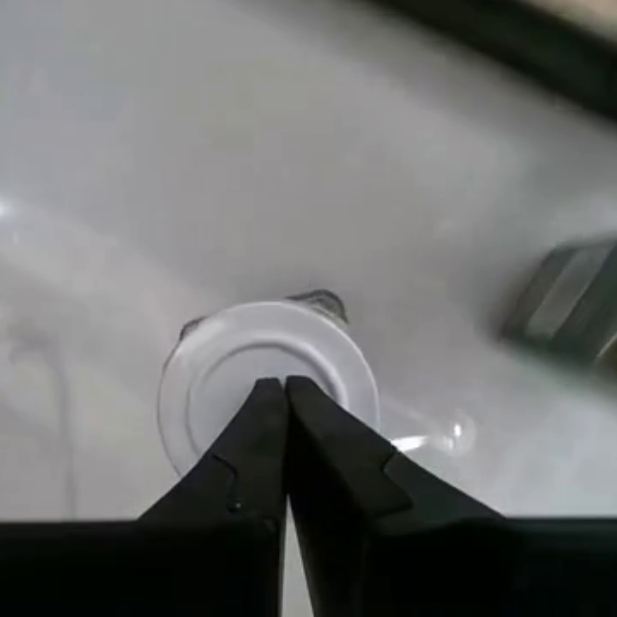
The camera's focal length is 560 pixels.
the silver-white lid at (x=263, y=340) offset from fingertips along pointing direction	9 millimeters.
